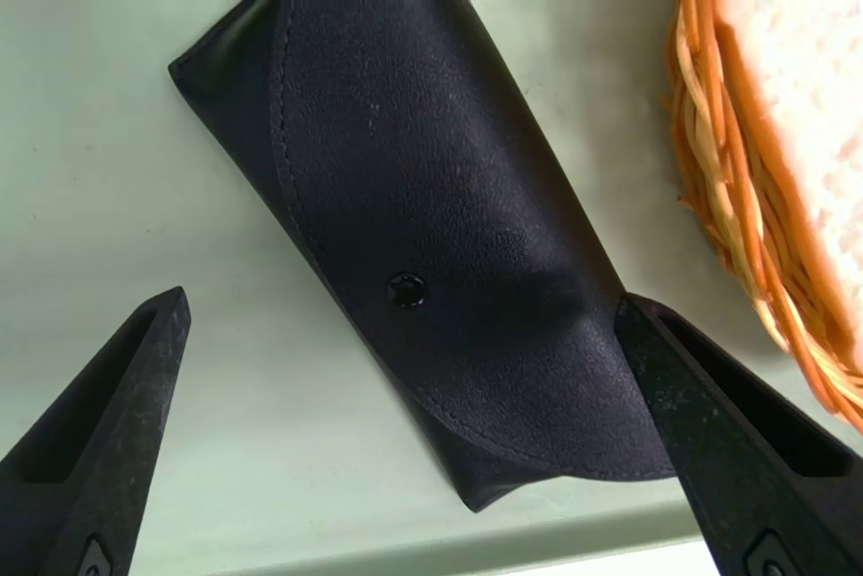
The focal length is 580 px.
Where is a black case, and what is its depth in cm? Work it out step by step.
Pixel: (354, 99)
Endpoints: (347, 314), (560, 167)
Size in pixels = sqrt((560 - 347)^2 + (314 - 167)^2) = 259 px
Physical size ≈ 6.5 cm
Depth = focal length * physical size / size in pixels = 580 * 6.5 / 259 = 14.6 cm
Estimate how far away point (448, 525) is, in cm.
20.0
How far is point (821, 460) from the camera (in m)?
0.077
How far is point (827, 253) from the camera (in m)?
0.145
